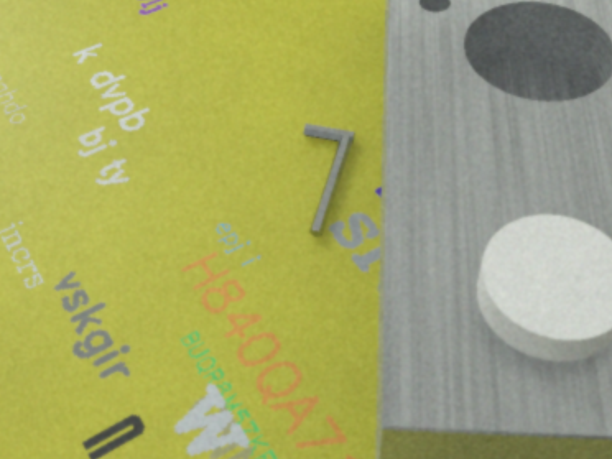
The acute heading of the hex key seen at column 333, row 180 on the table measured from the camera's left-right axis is 75°.
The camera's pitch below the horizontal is 53°.
